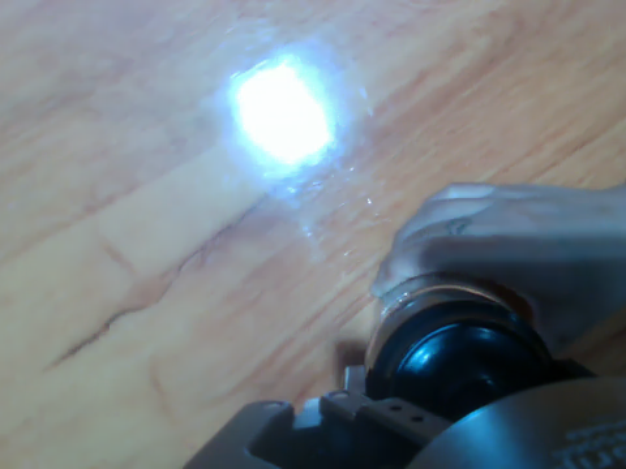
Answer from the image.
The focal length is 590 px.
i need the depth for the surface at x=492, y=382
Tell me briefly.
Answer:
17.5 cm.
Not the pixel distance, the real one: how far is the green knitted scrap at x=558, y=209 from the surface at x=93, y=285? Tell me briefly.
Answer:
I don't see the green knitted scrap anywhere in the frame.
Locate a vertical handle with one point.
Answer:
I can't answer that: there isn't a vertical handle in the photo.
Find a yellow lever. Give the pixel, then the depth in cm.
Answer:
This photo doesn't show any yellow lever.
